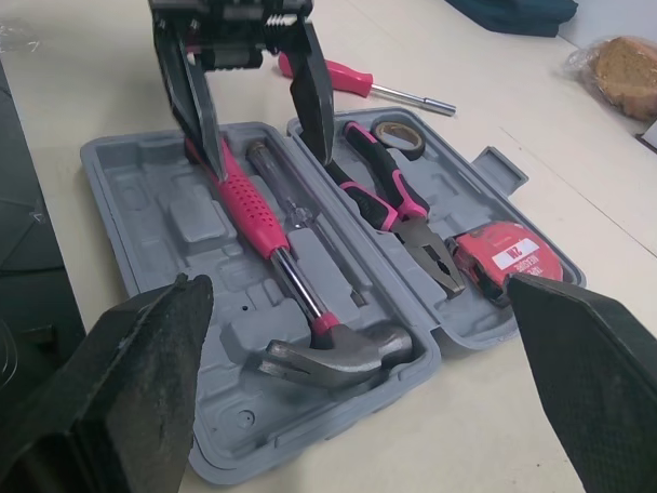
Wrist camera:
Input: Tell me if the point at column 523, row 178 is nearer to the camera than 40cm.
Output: yes
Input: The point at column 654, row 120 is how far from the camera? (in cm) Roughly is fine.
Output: 51cm
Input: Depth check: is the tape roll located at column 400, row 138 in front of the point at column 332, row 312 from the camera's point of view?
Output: no
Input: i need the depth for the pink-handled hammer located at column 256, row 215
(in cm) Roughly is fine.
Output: 23cm
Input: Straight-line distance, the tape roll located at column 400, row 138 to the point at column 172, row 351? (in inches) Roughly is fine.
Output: 12in
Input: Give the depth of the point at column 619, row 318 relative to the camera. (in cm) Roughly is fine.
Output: 7cm
